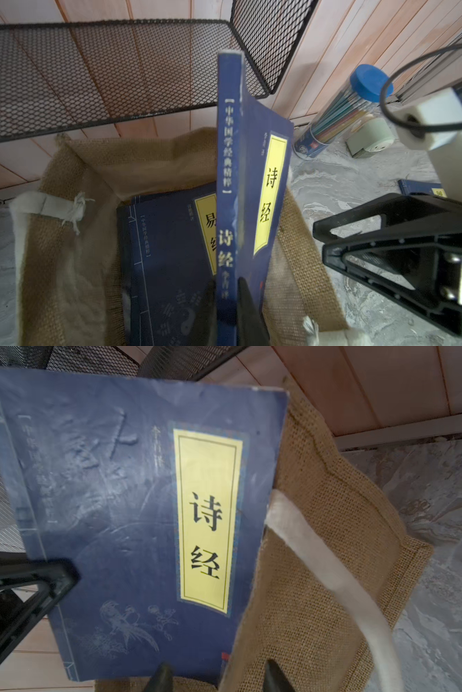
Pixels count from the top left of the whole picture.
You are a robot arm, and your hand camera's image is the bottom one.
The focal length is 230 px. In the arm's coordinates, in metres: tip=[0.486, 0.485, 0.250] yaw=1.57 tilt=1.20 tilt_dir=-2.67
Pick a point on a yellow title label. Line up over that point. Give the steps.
Yellow title label: at (208, 474)
Spot straight below the gripper: (403, 682)
Offset right in the picture ≈ 0.021 m (measured in the arm's xy plane; from this camera angle, the point appears left of the landing spot)
Offset up in the picture ≈ 0.070 m
Picture right, in the arm's axes = (cos(yaw), sin(yaw)) = (cos(1.57), sin(1.57)) = (0.001, 1.000)
Picture up, in the arm's axes = (-sin(yaw), cos(yaw)) = (-1.000, 0.001)
Move = offset right · picture right + offset up · picture up = 0.021 · (0.001, 1.000) + 0.070 · (-1.000, 0.001) = (-0.070, 0.021) m
Target = tip + move = (0.486, 0.485) + (-0.070, 0.021) = (0.416, 0.506) m
Length of the move = √((-0.070)² + 0.021²) = 0.073 m
Already lined up (within 0.02 m)? 0.073 ≥ 0.02, so no
